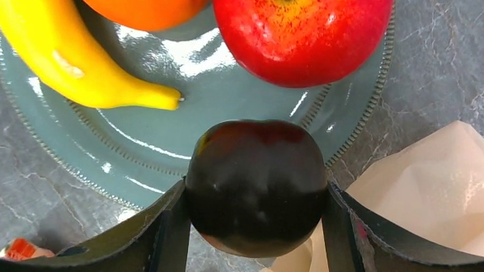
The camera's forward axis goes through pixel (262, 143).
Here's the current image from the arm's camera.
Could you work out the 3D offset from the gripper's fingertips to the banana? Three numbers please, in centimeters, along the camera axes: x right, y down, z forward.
(-10.2, -7.7, 0.1)
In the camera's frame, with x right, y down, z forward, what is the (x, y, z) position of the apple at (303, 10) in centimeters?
(1.5, -5.0, 12.0)
